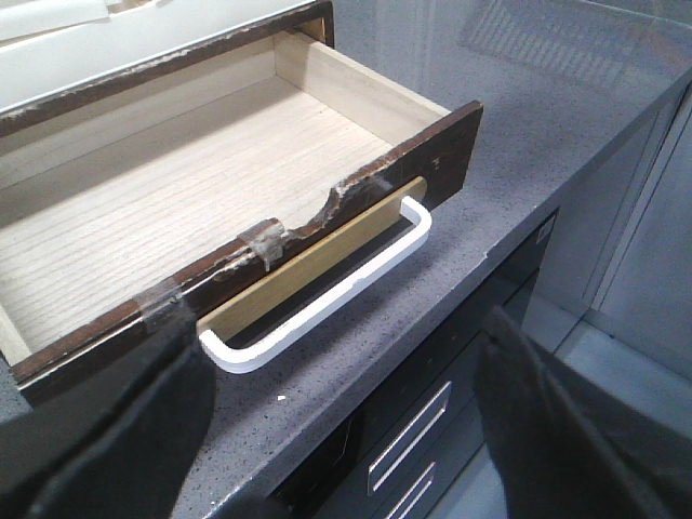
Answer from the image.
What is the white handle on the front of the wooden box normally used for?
It is used to grip and pull the drawer open or push it shut.
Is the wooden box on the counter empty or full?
It looks empty.
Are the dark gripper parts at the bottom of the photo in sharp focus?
No, they look blurry compared with the rest of the scene.
What's farther from the viewpoint: the spot at column 507, row 17 or the white handle seen at column 325, row 297?
The spot at column 507, row 17 is more distant.
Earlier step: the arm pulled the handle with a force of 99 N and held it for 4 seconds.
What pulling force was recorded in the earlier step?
99 N
From where this photo was taken, how far away is the drawer seen at column 449, row 142 in cm? Roughly is fine.
Roughly 36 centimeters.
How far does the camera sit from the spot at column 447, row 147 in cm? Roughly is fine.
Somewhere near 36 centimeters.
